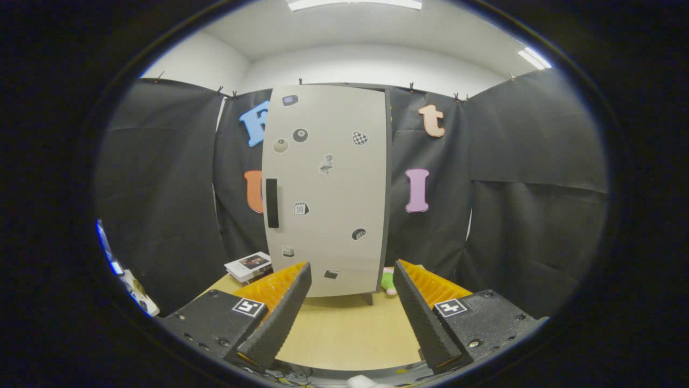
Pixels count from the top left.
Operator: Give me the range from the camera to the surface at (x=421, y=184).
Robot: 1003 mm.
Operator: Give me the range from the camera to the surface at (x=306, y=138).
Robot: 376 mm.
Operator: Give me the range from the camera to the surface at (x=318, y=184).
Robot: 395 mm.
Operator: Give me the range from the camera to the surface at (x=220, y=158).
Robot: 864 mm.
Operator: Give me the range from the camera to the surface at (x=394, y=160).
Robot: 1005 mm.
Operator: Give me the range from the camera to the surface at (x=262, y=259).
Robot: 771 mm.
